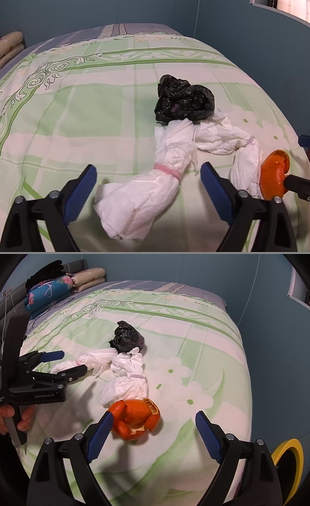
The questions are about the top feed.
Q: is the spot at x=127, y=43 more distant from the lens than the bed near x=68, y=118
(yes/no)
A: Yes.
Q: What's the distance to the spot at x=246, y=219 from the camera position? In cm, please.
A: Depth: 4.7 cm.
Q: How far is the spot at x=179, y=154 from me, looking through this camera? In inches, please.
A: It's 4.9 in away.
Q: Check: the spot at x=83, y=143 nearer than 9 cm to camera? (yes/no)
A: No.
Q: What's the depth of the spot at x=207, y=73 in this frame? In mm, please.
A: Around 285 mm.
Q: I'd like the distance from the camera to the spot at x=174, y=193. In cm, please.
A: Somewhere near 11.0 cm.
